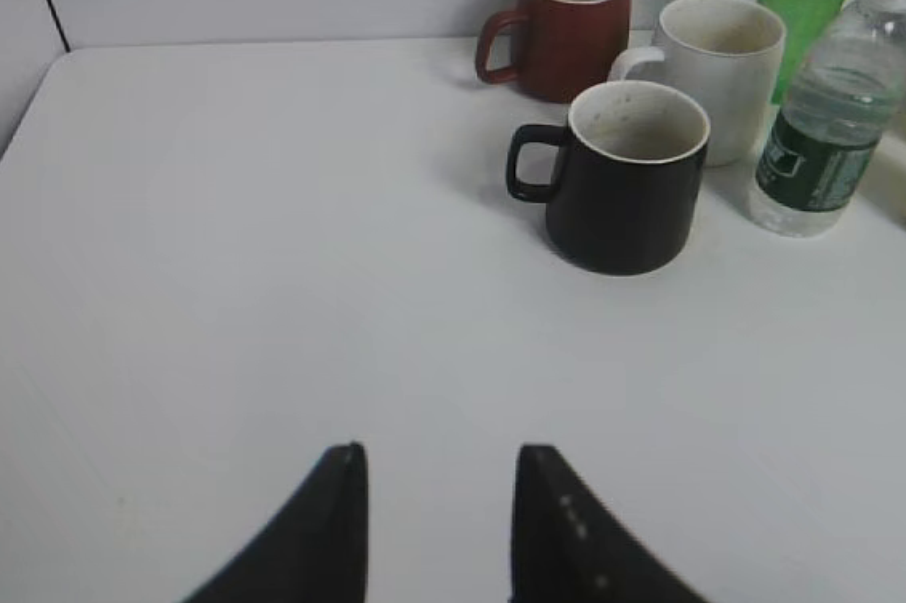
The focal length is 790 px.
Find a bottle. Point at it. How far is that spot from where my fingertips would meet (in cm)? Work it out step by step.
Where the fingertips would meet: at (439, 523), depth ≈ 12.0 cm
Bottle: at (849, 87), depth ≈ 43.6 cm
Forward = object depth - fingertip depth = 43.6 - 12.0 = 31.6 cm
Right of the fingertips ≈ 23.2 cm
Down from the fingertips ≈ -14.7 cm
Straight-line distance = √(forward² + right² + down²) = √(31.6² + 23.2² + (-14.7)²) = 41.9 cm
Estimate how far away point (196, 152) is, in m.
0.571
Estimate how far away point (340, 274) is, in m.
0.485
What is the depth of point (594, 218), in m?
0.458
